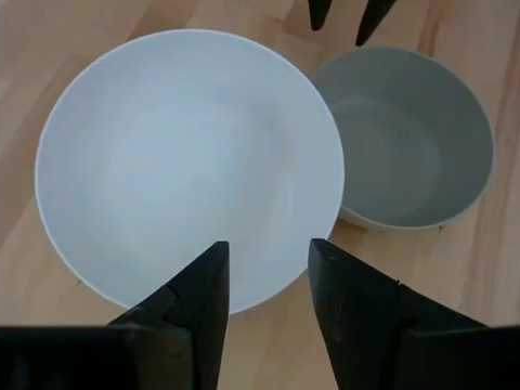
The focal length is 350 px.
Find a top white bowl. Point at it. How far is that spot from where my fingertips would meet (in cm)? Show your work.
Where the fingertips would meet: pixel (265, 259), depth ≈ 11.0 cm
Top white bowl: pixel (186, 163), depth ≈ 25.0 cm
Forward = object depth − fingertip depth = 25.0 − 11.0 = 14.0 cm
Right of the fingertips ≈ -4.3 cm
Down from the fingertips ≈ -4.4 cm
Distance = √(forward² + right² + down²) = √(14.0² + (-4.3)² + (-4.4)²) = 15.3 cm
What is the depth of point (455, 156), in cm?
30.2
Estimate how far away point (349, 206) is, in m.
0.31
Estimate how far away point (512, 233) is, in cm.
31.4
